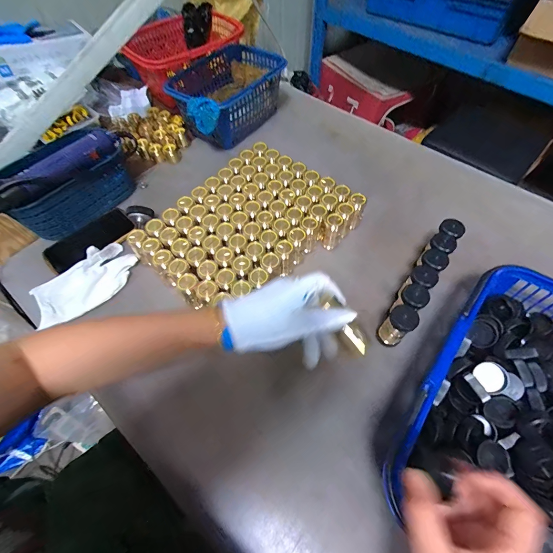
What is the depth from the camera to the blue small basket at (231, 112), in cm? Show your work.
Edge pixels: (185, 123), (284, 59)
Real size parallel to the image plane ~ 27.2 cm
Apparent size = sqrt((284 - 185)**2 + (123 - 59)**2) = 118 px
Focal length ~ 300 px
Distance = focal length * real size / apparent size = 300 * 27.2 / 118 = 69.2 cm
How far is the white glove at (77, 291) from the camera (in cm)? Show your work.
Edge pixels: (37, 329), (135, 256)
Real size parallel to the image plane ~ 19.9 cm
Apparent size = sqrt((135 - 37)**2 + (329 - 256)**2) = 122 px
Distance = focal length * real size / apparent size = 300 * 19.9 / 122 = 48.9 cm
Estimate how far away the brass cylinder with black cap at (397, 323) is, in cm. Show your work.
Edge pixels: (380, 342), (414, 309)
Real size parallel to the image plane ~ 6.7 cm
Apparent size = sqrt((414 - 380)**2 + (342 - 309)**2) = 47 px
Distance = focal length * real size / apparent size = 300 * 6.7 / 47 = 42.8 cm
